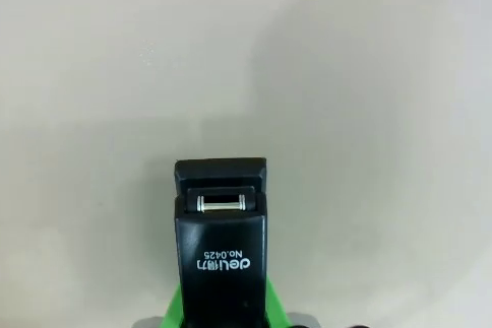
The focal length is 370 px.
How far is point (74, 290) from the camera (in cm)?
22.2
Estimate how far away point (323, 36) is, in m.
0.135
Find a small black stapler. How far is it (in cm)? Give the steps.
Position in the image: (221, 246)
Opposite edges: (177, 289), (266, 286)
Size in pixels = √((266 - 177)² + (289 - 286)²) = 89 px
True size ≈ 2.8 cm
Depth = focal length · true size / size in pixels = 370 · 2.8 / 89 = 11.6 cm
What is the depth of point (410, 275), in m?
0.209
